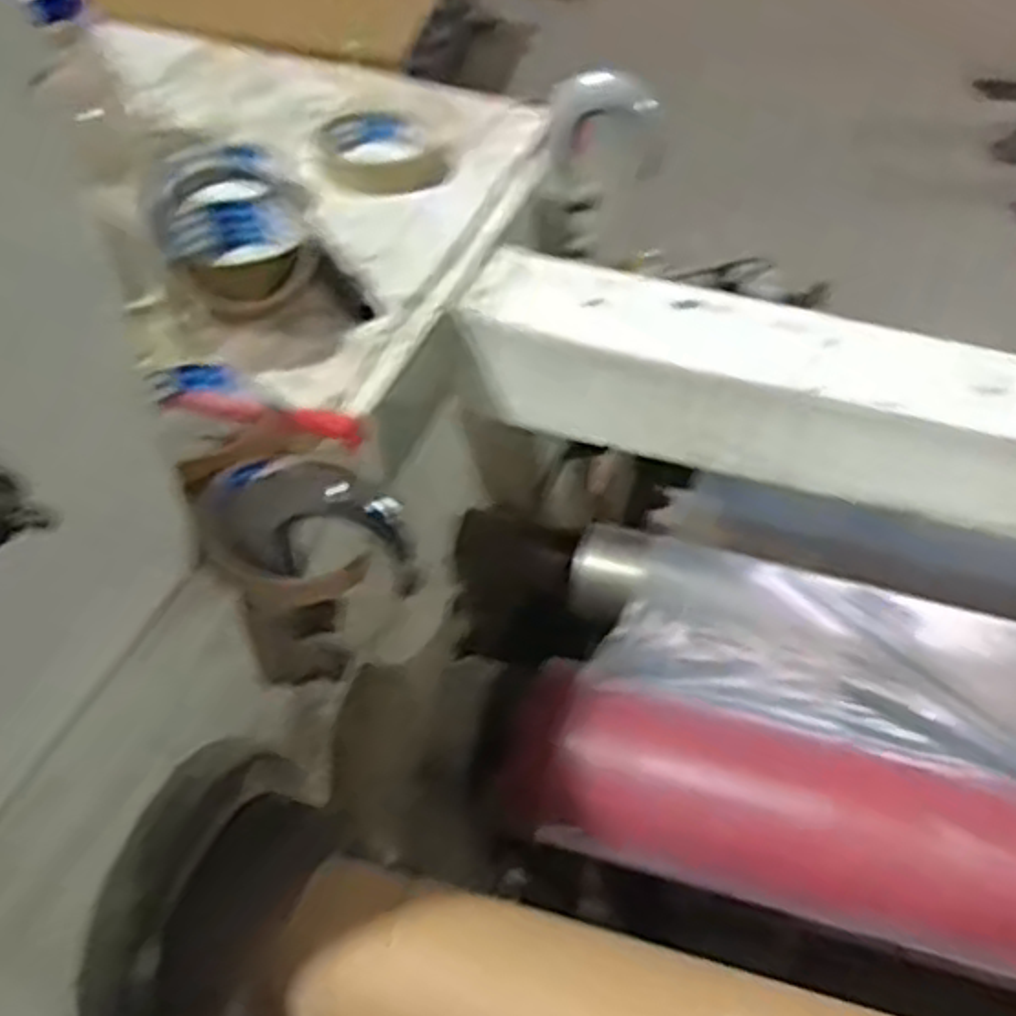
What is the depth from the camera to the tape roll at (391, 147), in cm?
73.8
